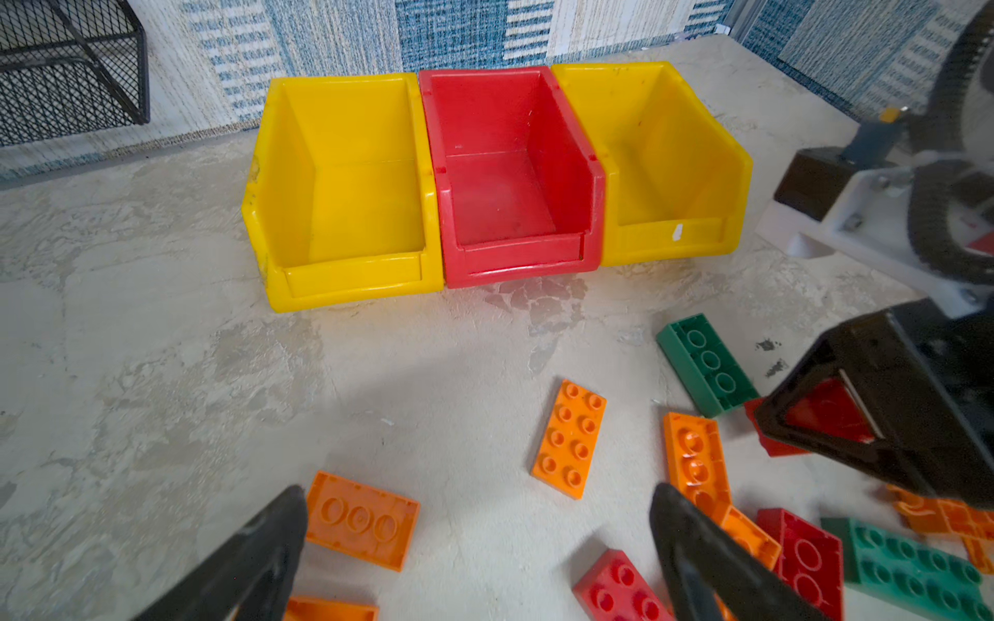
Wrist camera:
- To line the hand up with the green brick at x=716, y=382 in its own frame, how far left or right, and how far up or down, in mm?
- 165 mm to the right and 65 mm down
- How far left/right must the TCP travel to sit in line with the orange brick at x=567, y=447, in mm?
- 60 mm to the right
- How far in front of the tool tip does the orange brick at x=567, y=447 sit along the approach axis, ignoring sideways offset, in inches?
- 4 in
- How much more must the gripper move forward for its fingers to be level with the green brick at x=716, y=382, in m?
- 0.12 m
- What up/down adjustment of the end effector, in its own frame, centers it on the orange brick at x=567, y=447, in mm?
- 91 mm down
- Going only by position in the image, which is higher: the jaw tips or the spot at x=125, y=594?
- the jaw tips
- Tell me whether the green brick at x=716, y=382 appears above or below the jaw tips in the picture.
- above
